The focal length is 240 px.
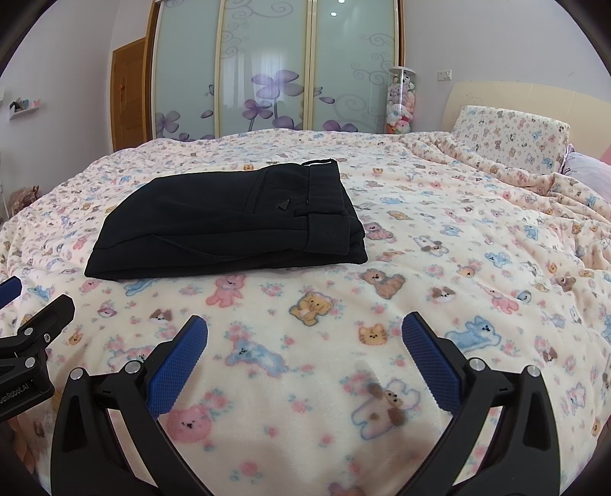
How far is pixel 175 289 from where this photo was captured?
188 mm

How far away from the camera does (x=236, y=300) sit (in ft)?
0.60

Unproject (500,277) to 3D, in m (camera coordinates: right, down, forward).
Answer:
(0.219, 0.034, 0.197)

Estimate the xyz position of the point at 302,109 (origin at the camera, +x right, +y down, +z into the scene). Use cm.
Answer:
(-3.0, -127.3, 189.6)

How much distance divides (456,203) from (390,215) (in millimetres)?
193

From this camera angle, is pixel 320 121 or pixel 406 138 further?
pixel 320 121

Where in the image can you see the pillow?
(508, 134)

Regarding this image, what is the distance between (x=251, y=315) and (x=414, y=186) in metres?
0.44

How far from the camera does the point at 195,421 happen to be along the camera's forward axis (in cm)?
8.6

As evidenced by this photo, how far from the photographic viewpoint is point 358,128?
2.02 m

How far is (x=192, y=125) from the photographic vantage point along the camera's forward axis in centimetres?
187.2

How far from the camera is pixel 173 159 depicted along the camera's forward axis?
0.69 meters

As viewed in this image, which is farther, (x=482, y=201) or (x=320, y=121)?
(x=320, y=121)

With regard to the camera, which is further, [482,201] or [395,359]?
[482,201]

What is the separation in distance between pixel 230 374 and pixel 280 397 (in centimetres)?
3.3

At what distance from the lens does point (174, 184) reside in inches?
11.55

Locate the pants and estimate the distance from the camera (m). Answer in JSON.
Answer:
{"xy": [229, 221], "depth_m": 0.216}

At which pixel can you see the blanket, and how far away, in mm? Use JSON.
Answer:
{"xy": [458, 237], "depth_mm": 278}

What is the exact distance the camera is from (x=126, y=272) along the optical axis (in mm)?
193

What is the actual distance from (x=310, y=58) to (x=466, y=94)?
55.23 inches
